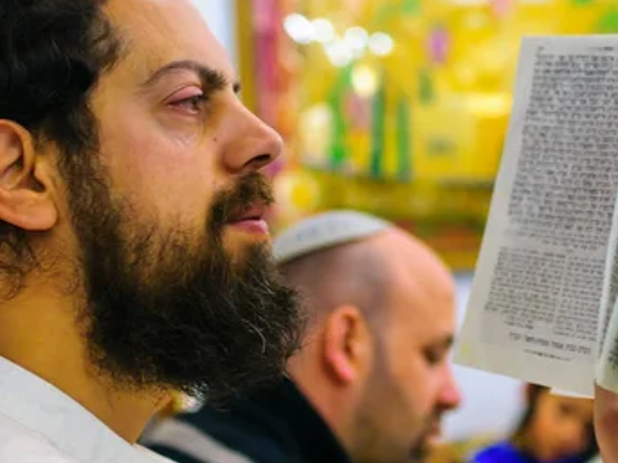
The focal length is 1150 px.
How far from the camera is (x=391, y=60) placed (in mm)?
3269

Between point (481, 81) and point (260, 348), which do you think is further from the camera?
point (481, 81)

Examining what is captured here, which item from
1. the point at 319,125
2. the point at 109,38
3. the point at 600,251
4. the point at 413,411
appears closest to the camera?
the point at 600,251

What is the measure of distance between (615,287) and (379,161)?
2416 mm

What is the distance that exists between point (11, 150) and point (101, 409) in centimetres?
24

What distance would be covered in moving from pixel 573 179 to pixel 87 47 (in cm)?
43

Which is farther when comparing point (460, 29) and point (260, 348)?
point (460, 29)

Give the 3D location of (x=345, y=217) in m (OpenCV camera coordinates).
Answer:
(0.06, -0.02, 1.97)

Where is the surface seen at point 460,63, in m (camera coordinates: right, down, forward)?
(0.44, -0.48, 3.30)

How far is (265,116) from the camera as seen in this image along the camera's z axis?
320cm

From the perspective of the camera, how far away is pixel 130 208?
0.97 m

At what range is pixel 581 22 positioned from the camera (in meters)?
3.35

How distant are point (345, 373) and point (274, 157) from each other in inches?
32.1

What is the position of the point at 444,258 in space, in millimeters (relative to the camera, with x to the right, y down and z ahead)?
(378, 76, 3212)

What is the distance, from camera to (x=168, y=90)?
3.30ft

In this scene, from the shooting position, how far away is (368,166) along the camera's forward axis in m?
3.21

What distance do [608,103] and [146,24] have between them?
0.42 meters

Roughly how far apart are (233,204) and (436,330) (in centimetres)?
95

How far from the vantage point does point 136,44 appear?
102cm

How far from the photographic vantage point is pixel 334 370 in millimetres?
1793

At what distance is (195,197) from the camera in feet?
3.21

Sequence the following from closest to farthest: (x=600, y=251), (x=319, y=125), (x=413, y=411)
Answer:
(x=600, y=251)
(x=413, y=411)
(x=319, y=125)

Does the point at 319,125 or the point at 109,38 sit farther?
the point at 319,125
